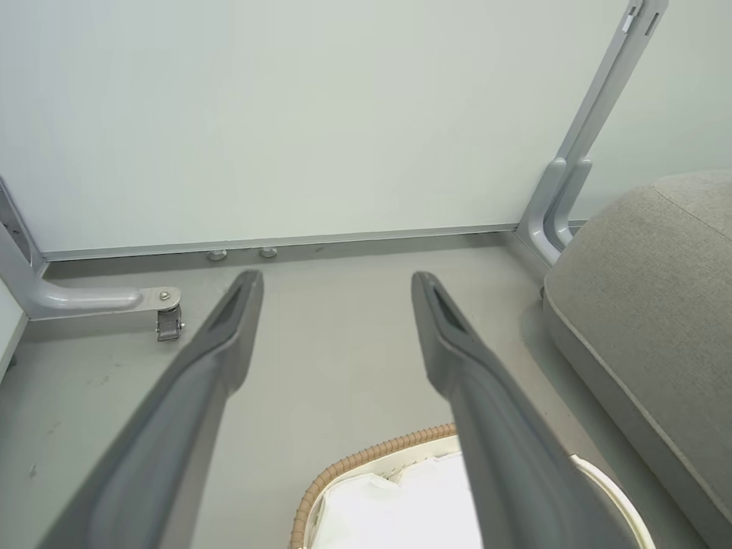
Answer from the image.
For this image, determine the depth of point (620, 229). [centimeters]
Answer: 51.3
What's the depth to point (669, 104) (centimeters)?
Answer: 74.2
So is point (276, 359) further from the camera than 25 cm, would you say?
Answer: yes
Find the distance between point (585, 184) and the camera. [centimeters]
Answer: 83.3
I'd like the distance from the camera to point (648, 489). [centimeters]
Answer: 53.9
